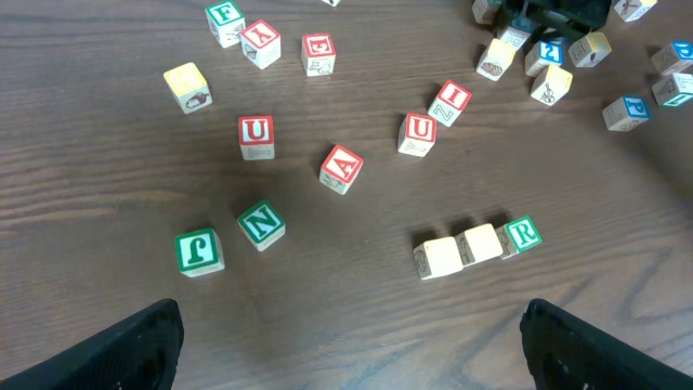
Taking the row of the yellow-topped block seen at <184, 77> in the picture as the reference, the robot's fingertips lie below it.
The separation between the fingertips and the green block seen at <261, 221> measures 20.7cm.
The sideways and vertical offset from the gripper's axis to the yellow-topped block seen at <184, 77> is 15.2cm left and 2.8cm up.
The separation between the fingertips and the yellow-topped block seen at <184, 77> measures 30.9cm.
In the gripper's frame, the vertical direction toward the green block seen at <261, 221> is down.
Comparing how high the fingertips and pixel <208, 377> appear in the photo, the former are higher.
